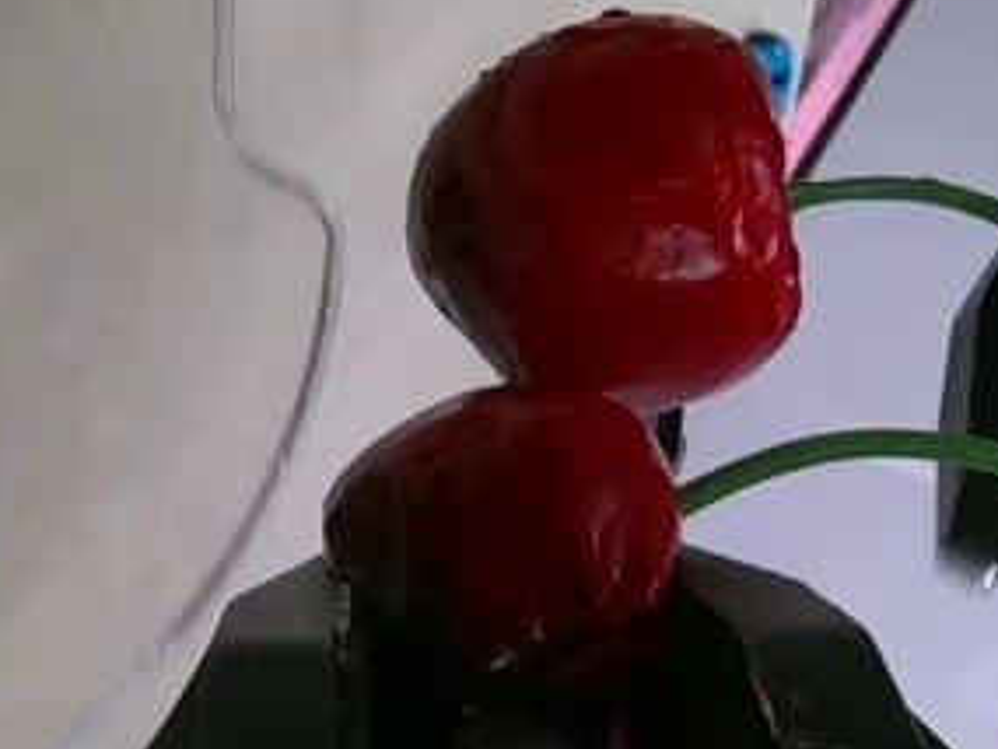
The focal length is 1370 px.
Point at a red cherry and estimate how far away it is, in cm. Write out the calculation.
Location: (600, 194)
Edge pixels: (413, 238), (785, 193)
Size in pixels = sqrt((785 - 413)^2 + (238 - 193)^2) = 375 px
Physical size: about 2.6 cm
Depth = focal length * physical size / size in pixels = 1370 * 2.6 / 375 = 9.5 cm
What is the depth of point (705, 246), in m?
0.09
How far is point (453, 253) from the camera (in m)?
0.10
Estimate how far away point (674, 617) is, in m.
0.09
